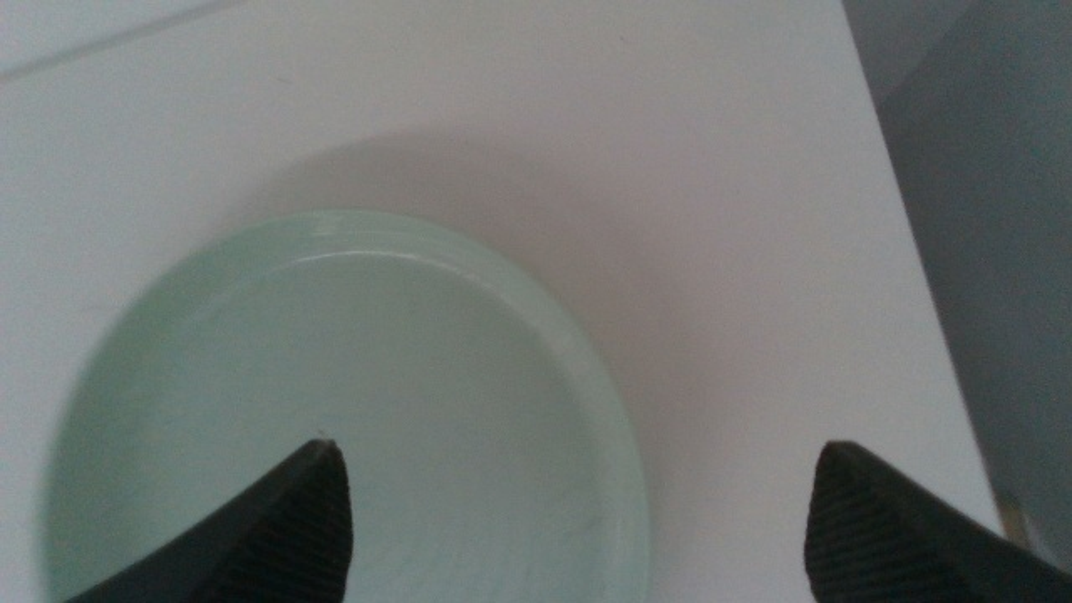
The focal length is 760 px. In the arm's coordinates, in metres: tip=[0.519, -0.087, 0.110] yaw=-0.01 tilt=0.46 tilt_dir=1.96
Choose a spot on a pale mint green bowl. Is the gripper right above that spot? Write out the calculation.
Pale mint green bowl: at (347, 327)
Where the gripper would land: (627, 433)
Error right in the picture ≈ -0.086 m
Error up in the picture ≈ 0.030 m
Picture right, in the arm's axes = (cos(yaw), sin(yaw)) = (cos(-0.01), sin(-0.01)) = (1.000, -0.010)
Picture up, in the arm's axes = (-sin(yaw), cos(yaw)) = (0.010, 1.000)
Move = error right · picture right + error up · picture up = -0.086 · (1.000, -0.010) + 0.030 · (0.010, 1.000) = (-0.086, 0.031) m
New position = tip + move = (0.519, -0.087) + (-0.086, 0.031) = (0.433, -0.056) m
Length of the move = √((-0.086)² + 0.031²) = 0.091 m
Lined up (within 0.02 m)? 0.091 ≥ 0.02, so no
